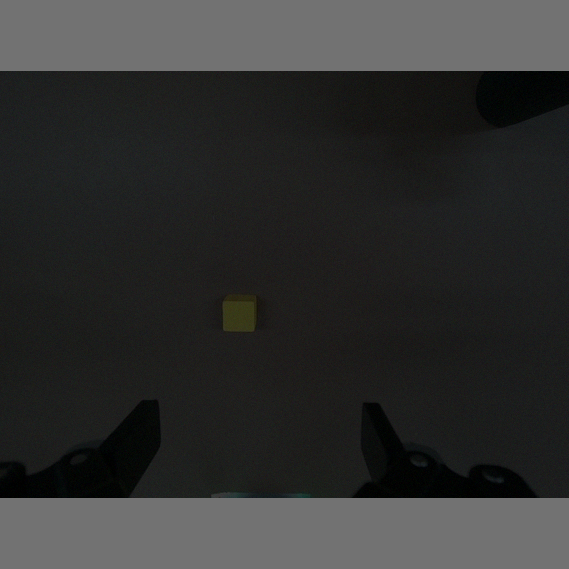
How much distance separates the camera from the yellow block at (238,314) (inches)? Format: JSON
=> {"answer_in": 21.2}
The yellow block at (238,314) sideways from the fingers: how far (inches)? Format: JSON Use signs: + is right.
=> {"right_in": -2.4}
